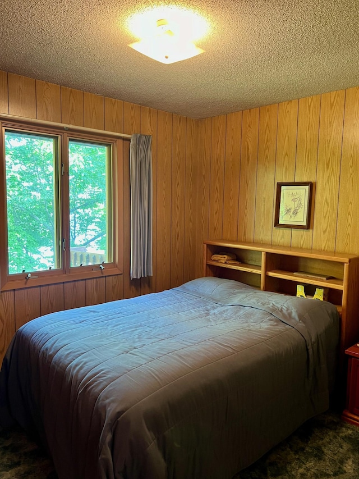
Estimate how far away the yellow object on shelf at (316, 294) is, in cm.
278.3
